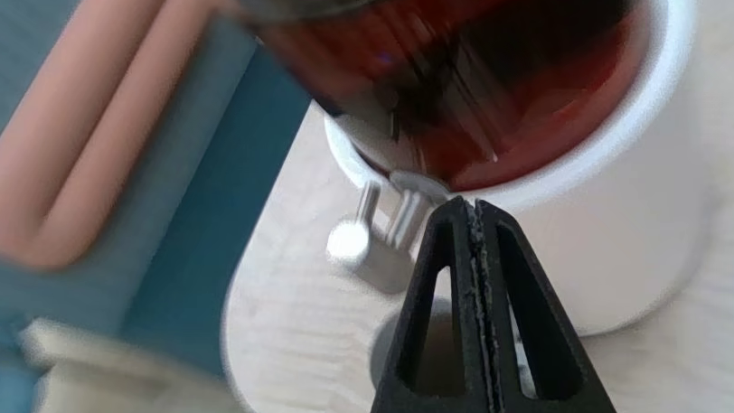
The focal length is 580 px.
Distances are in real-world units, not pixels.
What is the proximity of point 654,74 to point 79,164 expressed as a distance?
1.09 m

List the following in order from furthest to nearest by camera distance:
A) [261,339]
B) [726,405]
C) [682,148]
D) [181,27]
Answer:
[181,27]
[261,339]
[726,405]
[682,148]

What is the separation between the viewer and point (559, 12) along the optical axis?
204 millimetres

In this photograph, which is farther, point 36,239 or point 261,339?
point 36,239

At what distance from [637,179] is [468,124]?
102 millimetres

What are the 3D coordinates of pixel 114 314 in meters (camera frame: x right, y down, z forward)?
(-0.498, 0.215, 1.186)

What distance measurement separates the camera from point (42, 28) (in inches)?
43.69

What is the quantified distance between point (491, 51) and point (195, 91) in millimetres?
1207

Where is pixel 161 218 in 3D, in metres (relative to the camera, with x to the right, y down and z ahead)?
(-0.427, 0.027, 1.260)

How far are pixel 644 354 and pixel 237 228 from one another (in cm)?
86.6

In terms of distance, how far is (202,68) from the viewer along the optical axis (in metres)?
1.33

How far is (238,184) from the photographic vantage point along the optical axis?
47.08 inches

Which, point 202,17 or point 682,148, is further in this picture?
point 202,17

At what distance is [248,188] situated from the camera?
117.7 cm

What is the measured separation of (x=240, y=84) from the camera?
1355 mm

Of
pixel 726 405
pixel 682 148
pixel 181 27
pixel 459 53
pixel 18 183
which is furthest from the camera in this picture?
pixel 181 27

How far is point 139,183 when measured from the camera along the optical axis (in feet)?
4.02

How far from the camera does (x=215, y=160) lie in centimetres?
128.1

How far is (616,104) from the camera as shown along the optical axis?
250 mm

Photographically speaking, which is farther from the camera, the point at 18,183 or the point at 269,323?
the point at 18,183

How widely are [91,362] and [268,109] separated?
1.22 m

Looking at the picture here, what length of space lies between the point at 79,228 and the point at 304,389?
29.16 inches

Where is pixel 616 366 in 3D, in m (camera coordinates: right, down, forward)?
(0.185, 0.119, 0.412)
